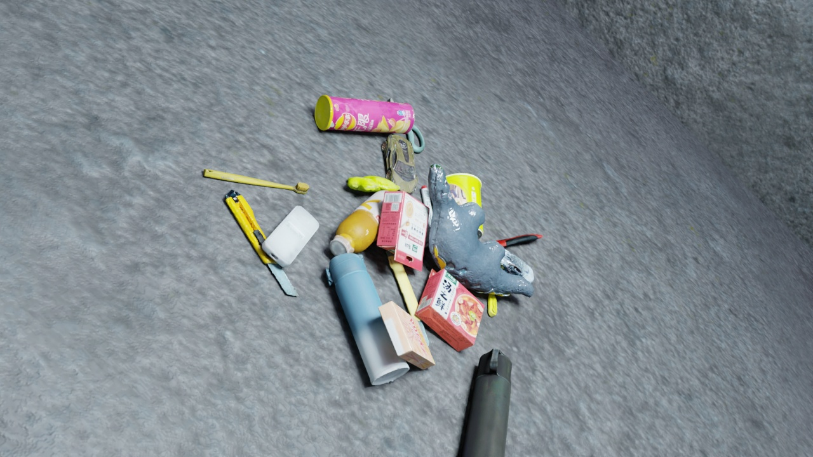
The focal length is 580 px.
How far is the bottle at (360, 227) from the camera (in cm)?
106.5
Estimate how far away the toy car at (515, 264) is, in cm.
127.6
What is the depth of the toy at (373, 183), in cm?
115.7
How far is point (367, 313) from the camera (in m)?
0.91
